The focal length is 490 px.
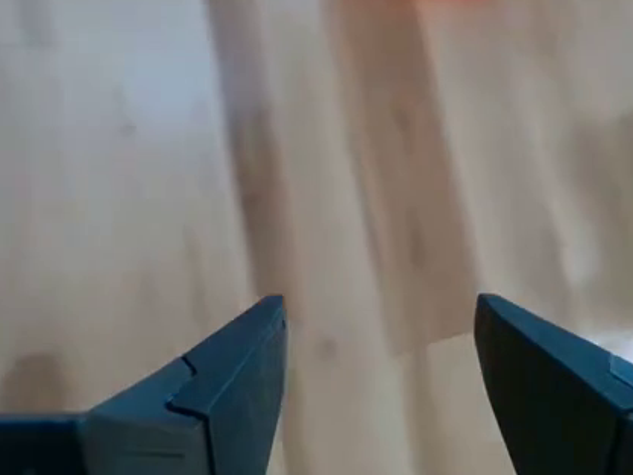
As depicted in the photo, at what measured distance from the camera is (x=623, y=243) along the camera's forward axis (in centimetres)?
21.5

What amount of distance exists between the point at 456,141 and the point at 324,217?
0.066 m

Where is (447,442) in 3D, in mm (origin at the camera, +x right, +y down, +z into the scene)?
(47, 73, 173)

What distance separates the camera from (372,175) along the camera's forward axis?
0.180 m

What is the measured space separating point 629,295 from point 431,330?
0.338 feet

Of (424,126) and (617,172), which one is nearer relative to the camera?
(424,126)

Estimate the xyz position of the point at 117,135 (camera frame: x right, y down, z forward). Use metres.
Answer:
(-0.062, -0.032, 0.155)

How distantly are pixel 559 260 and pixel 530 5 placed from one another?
4.66 inches

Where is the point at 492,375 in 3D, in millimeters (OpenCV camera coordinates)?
(34, 27, 94)

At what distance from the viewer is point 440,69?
19.8 cm

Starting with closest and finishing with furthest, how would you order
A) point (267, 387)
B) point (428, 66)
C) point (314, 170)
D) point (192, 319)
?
point (267, 387) → point (192, 319) → point (314, 170) → point (428, 66)

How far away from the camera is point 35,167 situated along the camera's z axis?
14.6 cm

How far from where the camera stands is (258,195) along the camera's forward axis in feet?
0.544

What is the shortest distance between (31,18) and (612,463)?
18.2 centimetres

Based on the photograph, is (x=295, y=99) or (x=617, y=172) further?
(x=617, y=172)

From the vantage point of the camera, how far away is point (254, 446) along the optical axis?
80 millimetres

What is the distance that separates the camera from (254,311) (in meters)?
0.096

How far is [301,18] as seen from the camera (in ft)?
0.595

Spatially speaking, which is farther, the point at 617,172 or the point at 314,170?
the point at 617,172

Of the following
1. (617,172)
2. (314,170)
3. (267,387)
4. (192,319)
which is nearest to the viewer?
(267,387)

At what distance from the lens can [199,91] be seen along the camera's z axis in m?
0.165

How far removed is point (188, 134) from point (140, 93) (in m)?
0.020

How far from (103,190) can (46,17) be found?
57 millimetres
